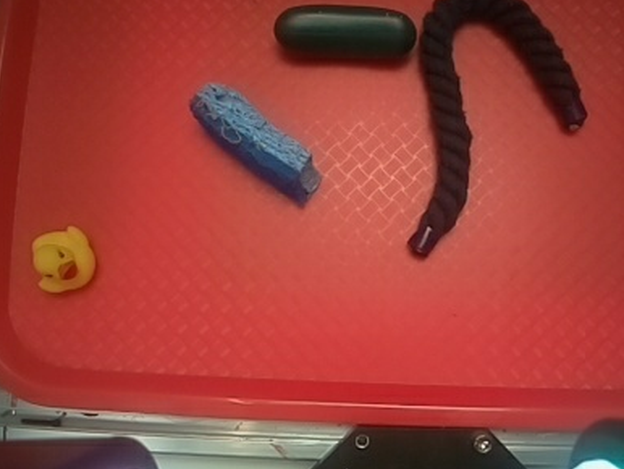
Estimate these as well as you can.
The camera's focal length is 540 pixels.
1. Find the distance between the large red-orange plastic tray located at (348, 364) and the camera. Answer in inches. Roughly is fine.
11 inches
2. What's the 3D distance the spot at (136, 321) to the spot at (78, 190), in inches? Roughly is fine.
3 inches
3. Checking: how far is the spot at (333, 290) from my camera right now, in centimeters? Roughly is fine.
28 centimeters
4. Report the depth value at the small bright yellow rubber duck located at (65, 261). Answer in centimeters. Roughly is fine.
27 centimeters
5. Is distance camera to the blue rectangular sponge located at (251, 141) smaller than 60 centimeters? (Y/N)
Y
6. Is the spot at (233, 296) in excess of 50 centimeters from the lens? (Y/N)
N
